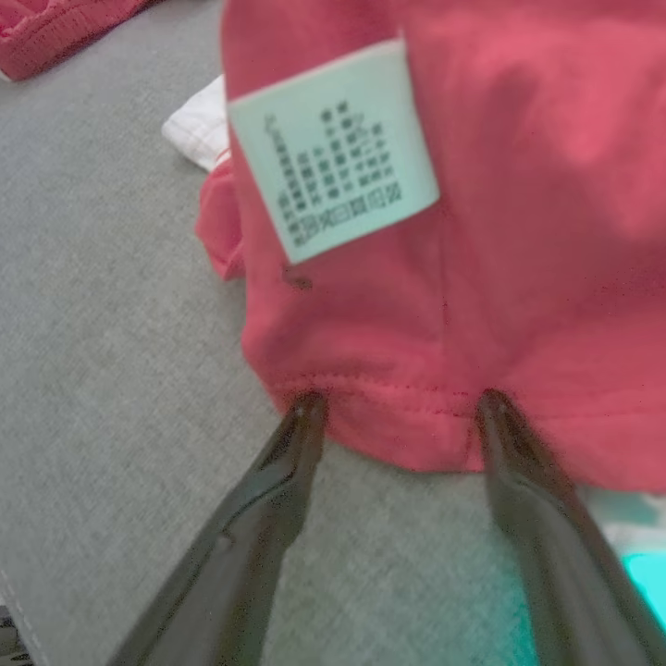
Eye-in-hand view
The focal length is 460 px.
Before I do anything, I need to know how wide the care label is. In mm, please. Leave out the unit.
29
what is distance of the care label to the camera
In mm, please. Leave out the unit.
74
